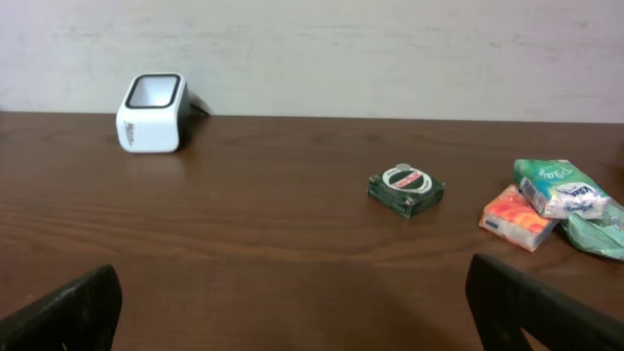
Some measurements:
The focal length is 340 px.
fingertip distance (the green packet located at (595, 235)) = 37 cm.
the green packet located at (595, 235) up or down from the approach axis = Down.
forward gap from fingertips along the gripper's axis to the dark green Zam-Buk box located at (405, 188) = 27 cm.
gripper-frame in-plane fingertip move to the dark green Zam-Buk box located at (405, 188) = Right by 13 cm; down by 11 cm.
